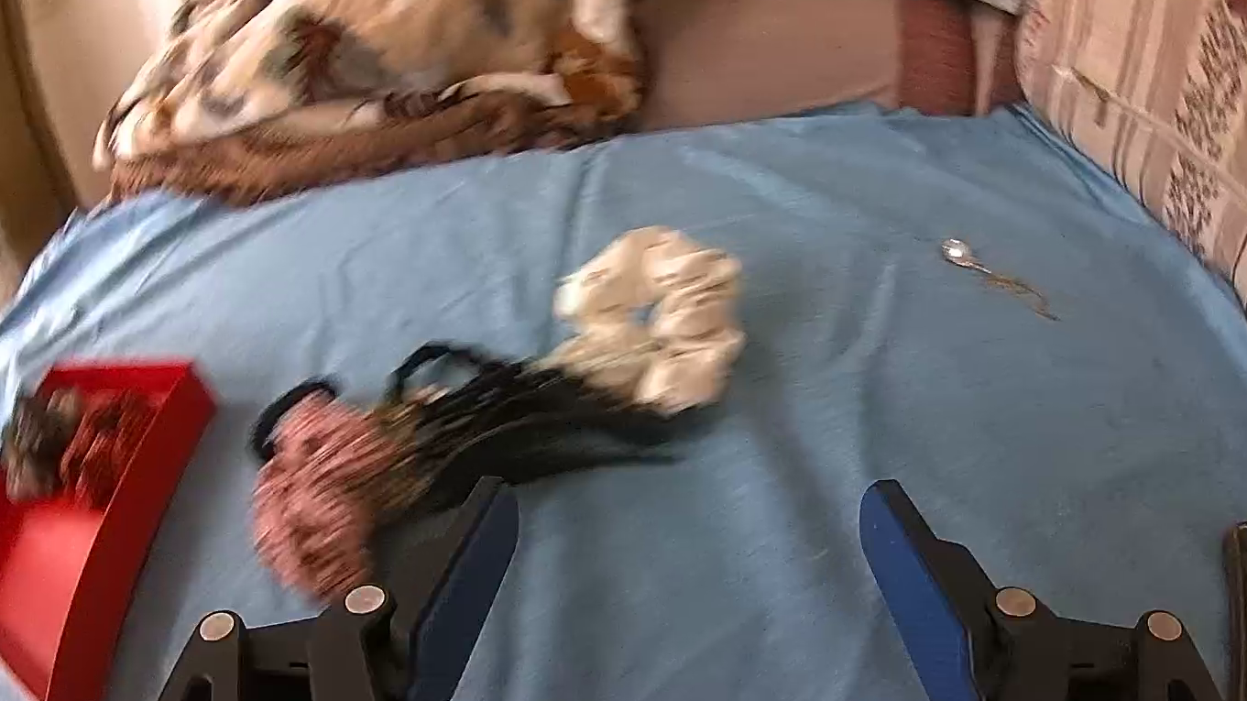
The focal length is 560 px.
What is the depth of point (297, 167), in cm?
45.4
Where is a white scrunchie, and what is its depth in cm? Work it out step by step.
Location: (670, 361)
Endpoints: (565, 278), (738, 353)
Span in pixels = √((738 − 565)² + (353 − 278)²) = 189 px
Actual span ≈ 8.5 cm
Depth = focal length × actual span ÷ span in pixels = 560 × 8.5 ÷ 189 = 25.2 cm
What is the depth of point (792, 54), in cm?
48.0
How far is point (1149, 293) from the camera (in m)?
0.288
